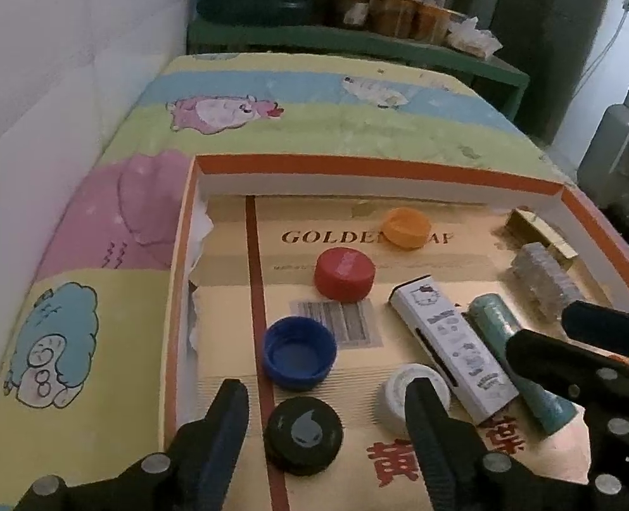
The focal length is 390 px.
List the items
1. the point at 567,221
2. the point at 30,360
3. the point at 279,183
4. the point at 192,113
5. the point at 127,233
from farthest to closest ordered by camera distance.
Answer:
1. the point at 192,113
2. the point at 567,221
3. the point at 279,183
4. the point at 127,233
5. the point at 30,360

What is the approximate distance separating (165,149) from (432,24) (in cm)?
79.4

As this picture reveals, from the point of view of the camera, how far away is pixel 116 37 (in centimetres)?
30.6

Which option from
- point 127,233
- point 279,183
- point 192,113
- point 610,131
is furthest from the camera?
point 610,131

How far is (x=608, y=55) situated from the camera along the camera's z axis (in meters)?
1.453

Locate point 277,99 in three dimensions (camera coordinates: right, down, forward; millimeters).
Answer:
(-42, -172, 404)

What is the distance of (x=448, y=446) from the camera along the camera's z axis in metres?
0.078

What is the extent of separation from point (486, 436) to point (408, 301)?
75 millimetres

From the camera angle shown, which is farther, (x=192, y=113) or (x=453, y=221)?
(x=192, y=113)

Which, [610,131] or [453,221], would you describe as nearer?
[453,221]

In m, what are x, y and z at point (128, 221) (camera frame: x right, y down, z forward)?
(-0.118, -0.023, 0.227)

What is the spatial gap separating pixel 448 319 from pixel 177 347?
0.123 meters

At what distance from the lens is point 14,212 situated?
17.3 cm

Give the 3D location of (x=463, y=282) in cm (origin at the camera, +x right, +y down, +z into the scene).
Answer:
(8.7, 1.5, 21.6)

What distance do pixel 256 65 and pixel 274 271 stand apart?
42.0 centimetres

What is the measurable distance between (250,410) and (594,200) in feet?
5.270

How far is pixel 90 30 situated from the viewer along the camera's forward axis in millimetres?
244

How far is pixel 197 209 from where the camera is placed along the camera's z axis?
0.233 metres

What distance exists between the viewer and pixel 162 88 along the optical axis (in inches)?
16.55

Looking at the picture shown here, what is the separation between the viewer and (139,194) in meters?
0.248

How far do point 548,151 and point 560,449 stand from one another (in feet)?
7.512

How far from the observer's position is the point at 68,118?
0.772 ft

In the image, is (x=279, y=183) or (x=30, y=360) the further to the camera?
(x=279, y=183)
